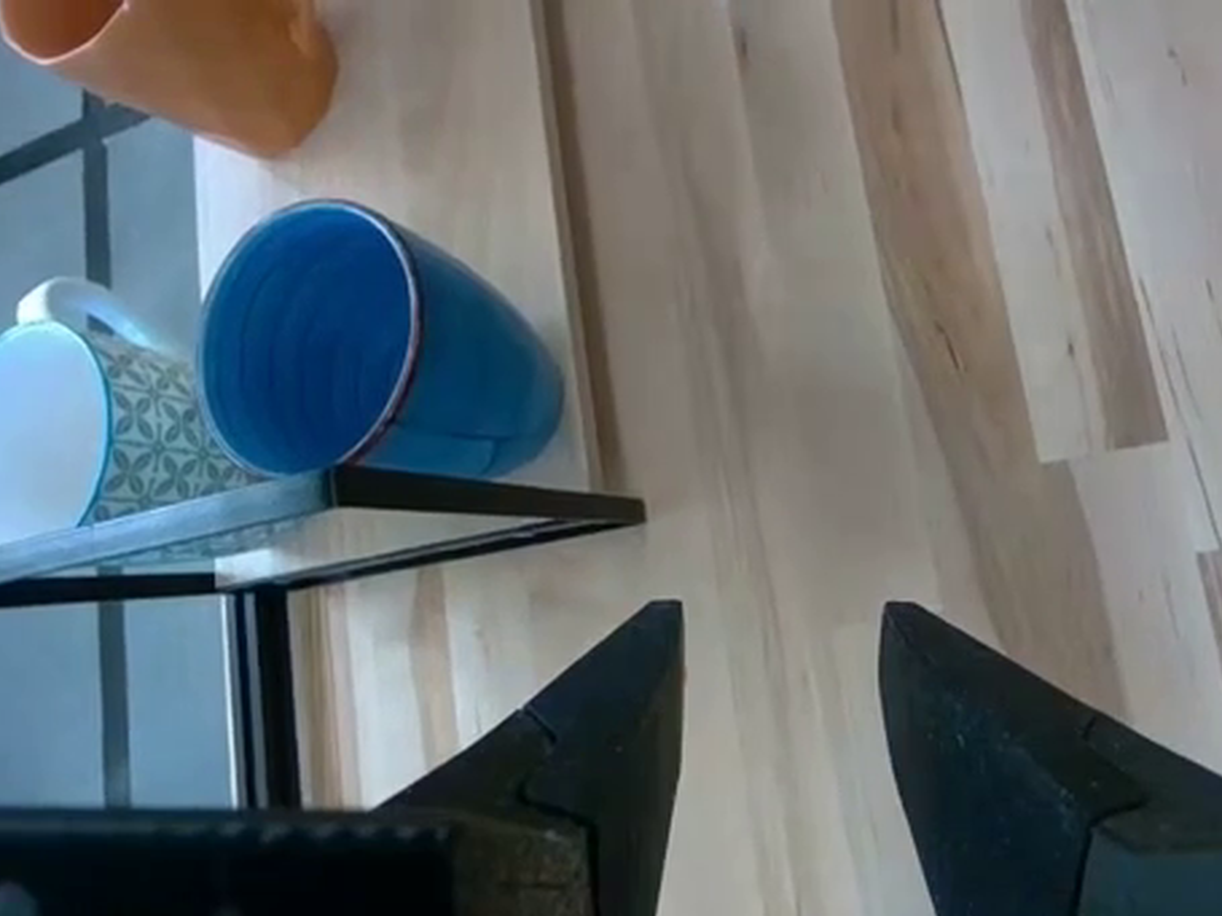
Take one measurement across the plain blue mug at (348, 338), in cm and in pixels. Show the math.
Real size: about 11.3 cm
Edges: (200, 337), (546, 341)
Size in the image = sqrt((546 - 200)^2 + (341 - 337)^2) = 346 px
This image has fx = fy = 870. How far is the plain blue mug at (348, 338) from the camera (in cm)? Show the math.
Depth = focal length * real size / size in the image = 870 * 11.3 / 346 = 28.4 cm
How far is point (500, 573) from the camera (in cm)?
39.5
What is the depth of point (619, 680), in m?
0.08
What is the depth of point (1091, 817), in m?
0.06
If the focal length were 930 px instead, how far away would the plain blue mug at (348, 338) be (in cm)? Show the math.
Depth = focal length * real size / size in the image = 930 * 11.3 / 346 = 30.4 cm
